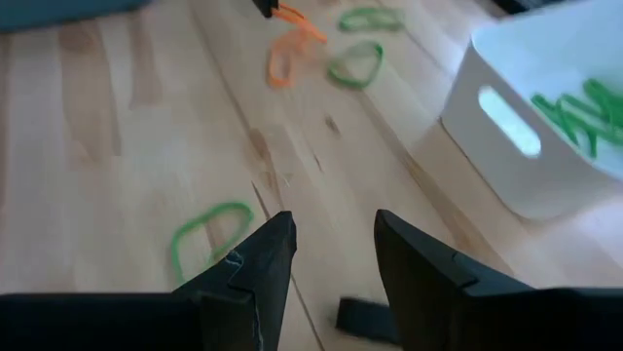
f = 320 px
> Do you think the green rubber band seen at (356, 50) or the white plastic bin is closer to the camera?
The white plastic bin
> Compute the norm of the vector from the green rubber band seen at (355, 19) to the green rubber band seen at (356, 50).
5 cm
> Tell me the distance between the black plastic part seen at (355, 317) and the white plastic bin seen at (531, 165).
15 cm
